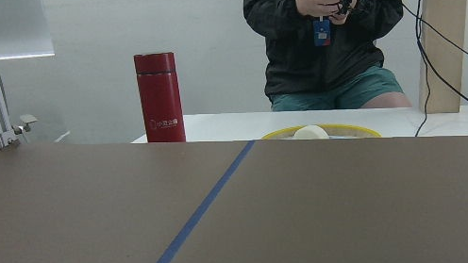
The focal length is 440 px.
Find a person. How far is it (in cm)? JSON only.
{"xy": [321, 24], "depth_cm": 146.3}
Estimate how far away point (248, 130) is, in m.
1.12
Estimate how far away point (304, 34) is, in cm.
149.1
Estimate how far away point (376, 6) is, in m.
1.49
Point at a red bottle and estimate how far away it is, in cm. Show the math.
Location: (160, 97)
Endpoints: (141, 101), (179, 95)
Apparent size = √((179 − 141)² + (101 − 95)²) = 38 px
True size ≈ 6.2 cm
Depth = focal length × true size / apparent size = 440 × 6.2 / 38 = 71.8 cm
